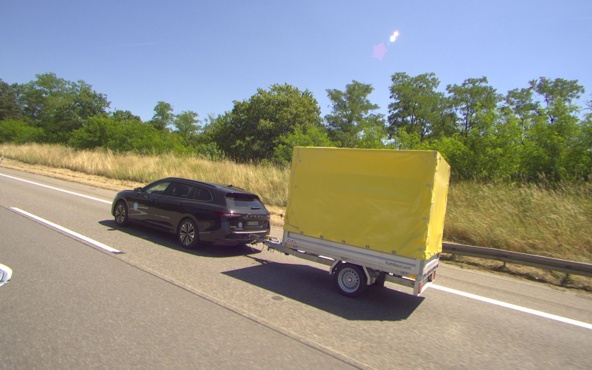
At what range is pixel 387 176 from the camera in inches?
175

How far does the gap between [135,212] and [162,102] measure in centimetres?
3946

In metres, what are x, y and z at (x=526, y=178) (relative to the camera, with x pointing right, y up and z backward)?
(9.79, 0.62, -12.98)

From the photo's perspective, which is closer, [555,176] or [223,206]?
[223,206]

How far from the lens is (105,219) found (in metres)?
8.83

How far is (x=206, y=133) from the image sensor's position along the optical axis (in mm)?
30612

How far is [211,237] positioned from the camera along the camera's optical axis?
6092 millimetres

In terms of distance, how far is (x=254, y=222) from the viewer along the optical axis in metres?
5.65

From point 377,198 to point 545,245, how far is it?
8.39 metres

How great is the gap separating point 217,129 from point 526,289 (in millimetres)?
27717

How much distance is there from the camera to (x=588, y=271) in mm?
7510

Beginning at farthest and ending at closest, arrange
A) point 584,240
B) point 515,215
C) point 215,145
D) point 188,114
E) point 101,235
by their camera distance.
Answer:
point 188,114, point 215,145, point 515,215, point 584,240, point 101,235

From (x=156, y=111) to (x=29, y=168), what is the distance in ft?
52.3

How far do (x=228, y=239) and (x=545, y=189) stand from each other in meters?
13.9

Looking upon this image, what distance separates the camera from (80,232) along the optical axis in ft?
21.9

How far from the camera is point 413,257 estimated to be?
414cm

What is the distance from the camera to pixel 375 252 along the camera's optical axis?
14.7ft

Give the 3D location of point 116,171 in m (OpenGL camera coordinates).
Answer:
(-14.90, 1.74, -25.09)

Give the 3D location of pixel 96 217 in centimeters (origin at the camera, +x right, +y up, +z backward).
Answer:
(-594, -69, -900)

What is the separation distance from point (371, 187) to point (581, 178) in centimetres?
1417

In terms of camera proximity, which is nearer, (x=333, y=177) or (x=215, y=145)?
(x=333, y=177)

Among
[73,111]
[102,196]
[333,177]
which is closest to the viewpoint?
[333,177]

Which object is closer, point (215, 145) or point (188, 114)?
point (215, 145)
